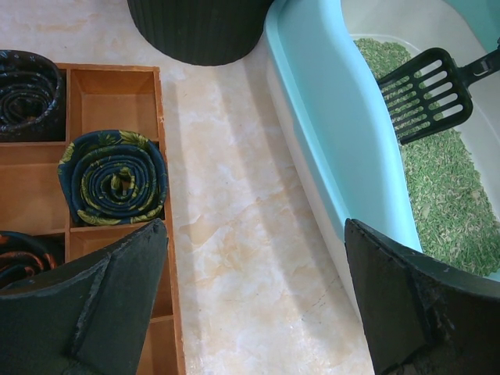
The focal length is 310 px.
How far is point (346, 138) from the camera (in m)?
0.269
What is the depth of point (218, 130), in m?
0.380
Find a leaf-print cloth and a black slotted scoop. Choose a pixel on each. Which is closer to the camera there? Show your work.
Leaf-print cloth: pixel (112, 171), depth ~ 29.4 cm
Black slotted scoop: pixel (426, 94), depth ~ 38.8 cm
Compare the depths: 29.4 < 38.8
Closer to the camera: leaf-print cloth
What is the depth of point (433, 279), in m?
0.076
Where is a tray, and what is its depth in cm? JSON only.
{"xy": [110, 97], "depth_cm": 35.3}
